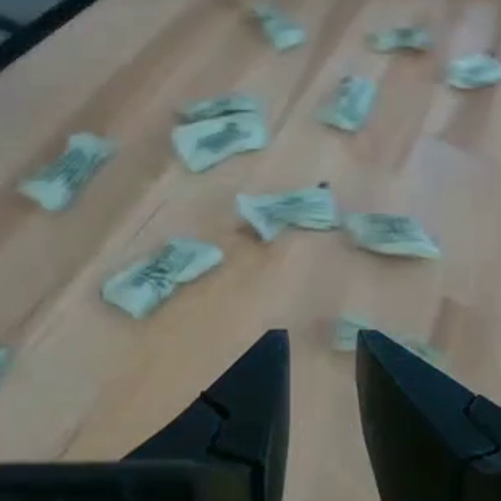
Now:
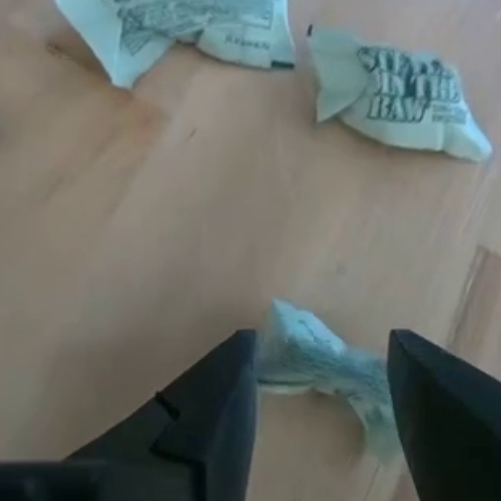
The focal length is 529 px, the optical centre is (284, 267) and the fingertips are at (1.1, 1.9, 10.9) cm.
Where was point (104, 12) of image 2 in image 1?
[258, 214]
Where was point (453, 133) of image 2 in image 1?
[416, 245]
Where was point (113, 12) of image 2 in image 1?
[262, 214]
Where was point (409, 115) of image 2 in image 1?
[393, 239]
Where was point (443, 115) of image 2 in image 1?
[410, 238]
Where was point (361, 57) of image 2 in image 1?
[368, 218]
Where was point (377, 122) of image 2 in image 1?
[378, 243]
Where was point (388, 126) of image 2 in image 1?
[382, 245]
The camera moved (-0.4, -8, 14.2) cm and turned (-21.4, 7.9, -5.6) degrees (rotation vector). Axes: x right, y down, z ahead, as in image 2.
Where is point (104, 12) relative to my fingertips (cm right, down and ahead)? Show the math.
Same point in image 1: (258, 214)
Lens distortion: small
With the camera's turn undone = (258, 214) rotated by (21.4, -7.9, 5.6) degrees = (192, -14)
Disparity in x = 192 - 104 = 88 px
Pixels from centre = 192 - 284 = -92 px
Depth = (focal length * move right - pixels from centre * move ahead) / disparity = (529 * (-0.4) - (-92) * 14.2) / 88 = (-211.6 - (-1306.4)) / 88 = 1094.8 / 88 = 12.4 cm
Right of the camera = (x - centre x) * depth / focal length = (104 - 284) * 12.4 / 529 = -4.2 cm
Down from the camera = (y - centre y) * depth / focal length = (12 - 267) * 12.4 / 529 = -6.0 cm
Offset = (right, down, depth) - fingertips = (-4.2, -6.0, 12.4) - (1.1, 1.9, 10.9) = (-5.3, -7.9, 1.5) cm
Is that point where the fingertips would close? no
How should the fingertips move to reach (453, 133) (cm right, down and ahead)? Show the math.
Same point in image 1: (416, 245)
Lens distortion: small
With the camera's turn undone = (416, 245) rotated by (21.4, -7.9, 5.6) degrees = (360, 48)
Disparity in x = 360 - 453 = -93 px
Pixels from centre = 360 - 284 = 76 px
Depth = (focal length * move right - pixels from centre * move ahead) / disparity = (529 * (-0.4) - 76 * 14.2) / (-93) = (-211.6 - 1079.2) / (-93) = -1290.8 / (-93) = 13.9 cm
Right of the camera = (x - centre x) * depth / focal length = (453 - 284) * 13.9 / 529 = 4.4 cm
Down from the camera = (y - centre y) * depth / focal length = (133 - 267) * 13.9 / 529 = -3.5 cm
Offset = (right, down, depth) - fingertips = (4.4, -3.5, 13.9) - (1.1, 1.9, 10.9) = (3.3, -5.4, 3.0) cm
Is that point where the fingertips would close? no
